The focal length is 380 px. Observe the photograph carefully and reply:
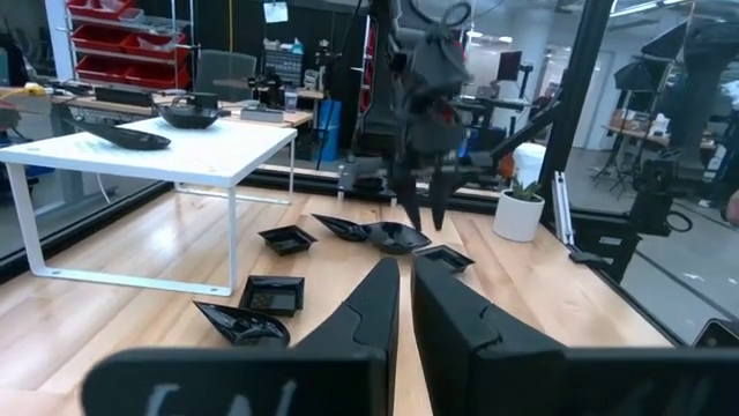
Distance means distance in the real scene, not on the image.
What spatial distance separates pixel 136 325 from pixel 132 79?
143.82 inches

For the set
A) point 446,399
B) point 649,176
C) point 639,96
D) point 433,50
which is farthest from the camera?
point 639,96

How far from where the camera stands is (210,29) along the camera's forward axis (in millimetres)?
3337

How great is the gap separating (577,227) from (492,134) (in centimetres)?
274.9

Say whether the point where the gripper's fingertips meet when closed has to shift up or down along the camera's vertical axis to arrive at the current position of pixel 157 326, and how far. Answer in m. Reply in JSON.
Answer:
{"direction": "down", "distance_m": 0.088}

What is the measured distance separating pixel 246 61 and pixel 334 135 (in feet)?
3.13

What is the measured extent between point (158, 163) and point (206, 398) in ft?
1.26

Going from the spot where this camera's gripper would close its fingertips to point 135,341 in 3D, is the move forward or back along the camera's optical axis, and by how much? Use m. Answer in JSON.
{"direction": "forward", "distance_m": 0.217}

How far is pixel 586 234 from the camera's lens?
779 mm

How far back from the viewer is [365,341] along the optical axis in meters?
0.06

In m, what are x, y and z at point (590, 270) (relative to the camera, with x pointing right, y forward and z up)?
(0.340, 0.579, -0.092)

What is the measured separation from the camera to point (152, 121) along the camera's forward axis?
0.55m

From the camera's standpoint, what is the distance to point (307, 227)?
604 millimetres

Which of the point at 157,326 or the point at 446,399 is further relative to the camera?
the point at 157,326

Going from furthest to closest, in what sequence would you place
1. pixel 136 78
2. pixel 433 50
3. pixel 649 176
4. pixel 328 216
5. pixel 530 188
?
pixel 136 78 > pixel 649 176 > pixel 530 188 > pixel 328 216 > pixel 433 50

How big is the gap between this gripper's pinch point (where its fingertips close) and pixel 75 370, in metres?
0.32

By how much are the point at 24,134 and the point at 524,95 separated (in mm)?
3738

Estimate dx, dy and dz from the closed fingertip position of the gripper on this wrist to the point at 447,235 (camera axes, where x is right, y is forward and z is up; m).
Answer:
(0.118, 0.533, -0.020)

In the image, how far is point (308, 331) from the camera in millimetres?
370

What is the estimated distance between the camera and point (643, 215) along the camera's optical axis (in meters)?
0.78

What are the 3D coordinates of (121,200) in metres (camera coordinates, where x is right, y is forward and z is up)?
(-0.386, 0.570, 0.018)

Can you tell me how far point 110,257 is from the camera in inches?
17.64

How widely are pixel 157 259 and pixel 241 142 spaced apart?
178mm

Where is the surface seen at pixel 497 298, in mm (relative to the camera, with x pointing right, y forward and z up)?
(157, 470, -109)

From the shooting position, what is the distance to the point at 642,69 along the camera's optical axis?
315.0 centimetres

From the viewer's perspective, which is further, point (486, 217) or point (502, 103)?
point (502, 103)

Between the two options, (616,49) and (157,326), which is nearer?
(157,326)
